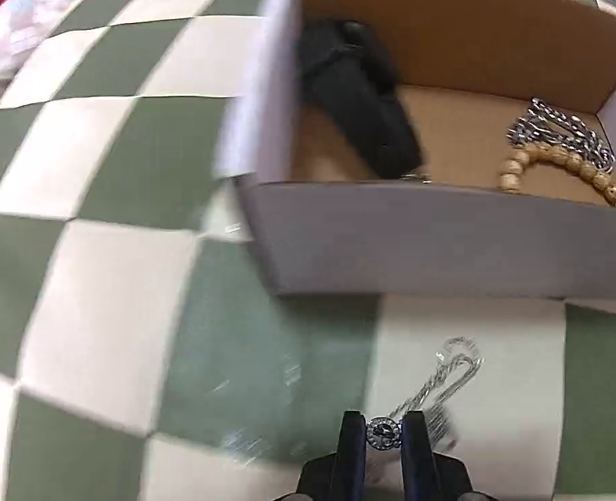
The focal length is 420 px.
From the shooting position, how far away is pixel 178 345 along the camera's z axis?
15.1 centimetres

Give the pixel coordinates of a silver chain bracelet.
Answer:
[446,380]

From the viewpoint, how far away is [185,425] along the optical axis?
0.137 metres

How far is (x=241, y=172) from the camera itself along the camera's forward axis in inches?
3.68

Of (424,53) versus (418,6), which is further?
(424,53)

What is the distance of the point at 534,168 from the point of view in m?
0.177

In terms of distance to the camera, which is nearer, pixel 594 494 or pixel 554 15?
pixel 594 494

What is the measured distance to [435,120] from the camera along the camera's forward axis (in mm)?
190

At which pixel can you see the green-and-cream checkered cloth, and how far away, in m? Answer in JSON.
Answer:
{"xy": [106, 288], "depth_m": 0.163}

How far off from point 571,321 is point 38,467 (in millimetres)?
234

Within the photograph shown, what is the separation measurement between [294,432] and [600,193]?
0.594 ft

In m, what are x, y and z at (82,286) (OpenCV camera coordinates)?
(-0.101, 0.012, 0.165)

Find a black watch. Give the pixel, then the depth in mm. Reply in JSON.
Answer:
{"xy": [361, 98], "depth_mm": 148}

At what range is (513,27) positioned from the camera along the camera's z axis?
0.160 metres

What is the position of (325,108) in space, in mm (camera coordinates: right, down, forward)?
(5, -54, 153)

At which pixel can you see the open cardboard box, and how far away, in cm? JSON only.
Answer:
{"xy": [466, 254], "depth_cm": 11.9}

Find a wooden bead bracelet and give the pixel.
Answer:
[561, 173]

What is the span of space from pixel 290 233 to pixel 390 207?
0.029 metres

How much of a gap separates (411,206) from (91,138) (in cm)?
18.9

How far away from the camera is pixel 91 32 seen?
10.24 inches

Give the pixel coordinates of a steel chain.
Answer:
(564, 129)

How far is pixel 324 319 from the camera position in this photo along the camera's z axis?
152 mm

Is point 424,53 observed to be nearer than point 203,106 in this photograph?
Yes
